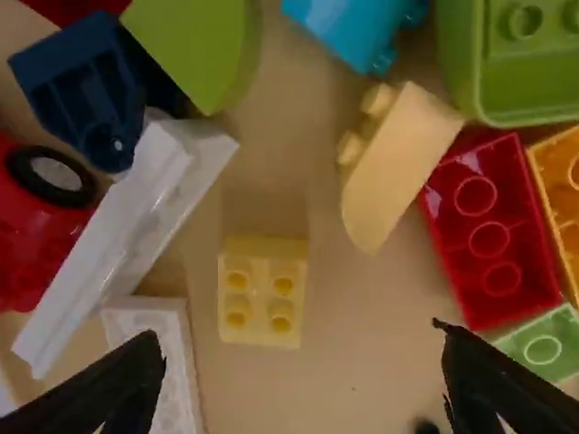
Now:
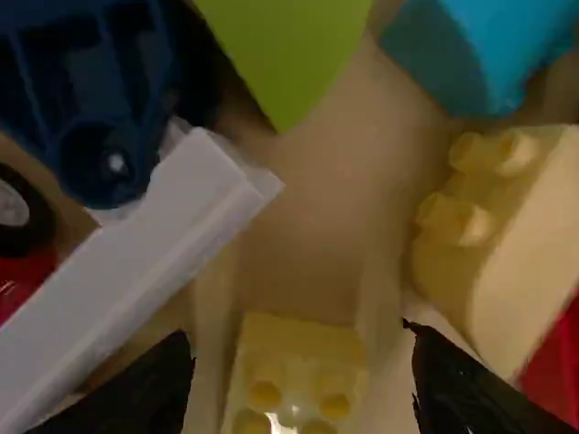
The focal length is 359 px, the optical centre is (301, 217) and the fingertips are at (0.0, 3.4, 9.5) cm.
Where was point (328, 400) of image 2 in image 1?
[280, 283]
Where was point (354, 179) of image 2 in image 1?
[291, 129]
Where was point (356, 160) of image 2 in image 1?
[290, 116]
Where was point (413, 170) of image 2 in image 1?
[334, 117]
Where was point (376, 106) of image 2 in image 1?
[296, 73]
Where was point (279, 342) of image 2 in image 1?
[247, 250]
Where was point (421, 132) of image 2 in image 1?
[334, 87]
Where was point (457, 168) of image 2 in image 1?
[363, 112]
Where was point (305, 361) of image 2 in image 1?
[262, 260]
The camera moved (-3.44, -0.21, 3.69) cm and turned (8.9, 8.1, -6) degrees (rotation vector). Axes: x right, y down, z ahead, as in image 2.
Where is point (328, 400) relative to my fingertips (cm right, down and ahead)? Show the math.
In image 1: (280, 283)
Lens distortion: small
With the camera's turn undone = (280, 283) rotated by (-8.9, -8.1, 6) degrees = (216, 339)
Parallax in x = 216 - 328 = -112 px
Pixels from centre = 216 - 301 = -85 px
Depth = (focal length · move right - pixels from centre · move ahead) / parallax = (359 · (-3.44) - (-85) · 3.69) / (-112) = (-1234.96 - (-313.65)) / (-112) = -921.31 / (-112) = 8.2 cm
Right of the camera = (x - centre x) · depth / focal length = (328 - 301) · 8.2 / 359 = 0.6 cm
Down from the camera = (y - centre y) · depth / focal length = (400 - 217) · 8.2 / 359 = 4.2 cm
From the fingertips = (right, down, depth) - fingertips = (0.6, 4.2, 8.2) - (0.0, 3.4, 9.5) = (0.6, 0.8, -1.3) cm
Between the fingers? yes
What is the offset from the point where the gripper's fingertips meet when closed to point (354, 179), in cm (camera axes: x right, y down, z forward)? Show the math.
In image 1: (291, 129)
Lens distortion: small
With the camera's turn undone = (291, 129) rotated by (-8.9, -8.1, 6) degrees = (247, 182)
Parallax in x = 247 - 354 = -107 px
Pixels from centre = 247 - 301 = -54 px
Depth = (focal length · move right - pixels from centre · move ahead) / parallax = (359 · (-3.44) - (-54) · 3.69) / (-107) = (-1234.96 - (-199.26)) / (-107) = -1035.7 / (-107) = 9.7 cm
Right of the camera = (x - centre x) · depth / focal length = (354 - 301) · 9.7 / 359 = 1.4 cm
Down from the camera = (y - centre y) · depth / focal length = (179 - 217) · 9.7 / 359 = -1.0 cm
From the fingertips = (right, down, depth) - fingertips = (1.4, -1.0, 9.7) - (0.0, 3.4, 9.5) = (1.4, -4.4, 0.2) cm
Between the fingers? no
